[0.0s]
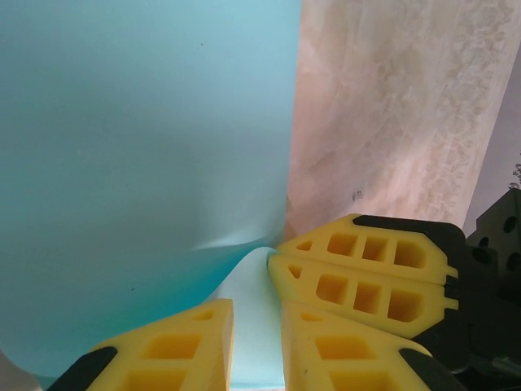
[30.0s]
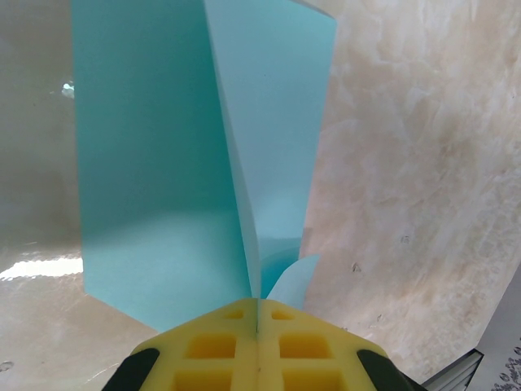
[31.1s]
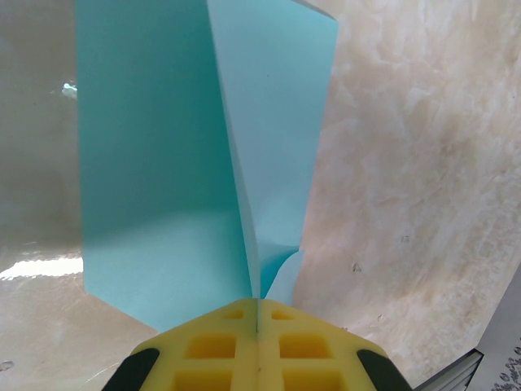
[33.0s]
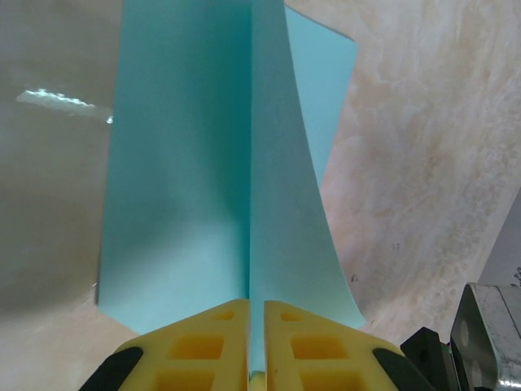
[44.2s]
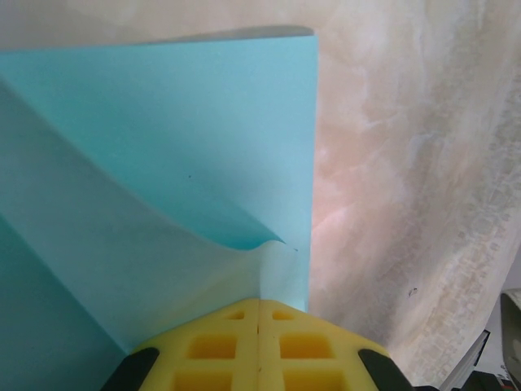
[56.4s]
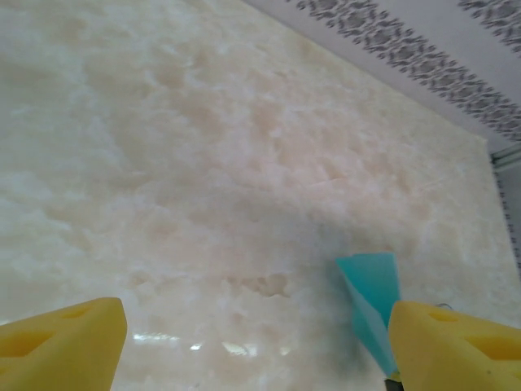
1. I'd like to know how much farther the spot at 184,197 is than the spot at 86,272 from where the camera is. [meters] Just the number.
0.067
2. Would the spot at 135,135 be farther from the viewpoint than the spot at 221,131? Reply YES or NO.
NO
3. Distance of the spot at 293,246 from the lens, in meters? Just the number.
0.394
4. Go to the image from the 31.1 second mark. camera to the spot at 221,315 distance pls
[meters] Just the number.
0.079
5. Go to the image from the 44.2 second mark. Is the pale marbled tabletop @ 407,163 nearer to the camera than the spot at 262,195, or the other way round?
spot at 262,195
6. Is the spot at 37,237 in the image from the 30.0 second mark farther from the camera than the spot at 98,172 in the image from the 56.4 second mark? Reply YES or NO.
NO
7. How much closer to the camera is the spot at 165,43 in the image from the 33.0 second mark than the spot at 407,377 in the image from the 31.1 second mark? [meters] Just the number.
0.288
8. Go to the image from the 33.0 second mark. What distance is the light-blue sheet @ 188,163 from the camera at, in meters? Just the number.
0.099
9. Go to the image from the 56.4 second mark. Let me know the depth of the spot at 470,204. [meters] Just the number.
0.643
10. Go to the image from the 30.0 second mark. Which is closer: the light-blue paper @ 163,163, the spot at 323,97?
light-blue paper @ 163,163
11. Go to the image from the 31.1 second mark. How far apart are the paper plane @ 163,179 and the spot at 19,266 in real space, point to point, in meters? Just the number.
0.047
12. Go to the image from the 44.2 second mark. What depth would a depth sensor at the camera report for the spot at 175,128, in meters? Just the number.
0.059
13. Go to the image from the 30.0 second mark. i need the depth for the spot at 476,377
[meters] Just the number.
0.634
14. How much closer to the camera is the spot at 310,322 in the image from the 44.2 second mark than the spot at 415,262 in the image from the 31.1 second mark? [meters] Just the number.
0.184
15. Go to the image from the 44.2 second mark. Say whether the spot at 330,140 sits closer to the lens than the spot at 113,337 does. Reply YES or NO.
NO
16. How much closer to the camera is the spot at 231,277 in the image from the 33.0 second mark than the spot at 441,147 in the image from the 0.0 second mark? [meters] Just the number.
0.160
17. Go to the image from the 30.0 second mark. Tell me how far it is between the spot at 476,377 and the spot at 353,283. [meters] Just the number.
0.644
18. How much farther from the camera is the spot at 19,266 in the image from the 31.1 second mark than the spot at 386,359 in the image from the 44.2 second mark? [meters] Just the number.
0.030
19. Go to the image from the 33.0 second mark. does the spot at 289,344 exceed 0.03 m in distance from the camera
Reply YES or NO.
YES
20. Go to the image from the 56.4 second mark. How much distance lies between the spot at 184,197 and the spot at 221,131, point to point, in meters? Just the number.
0.103
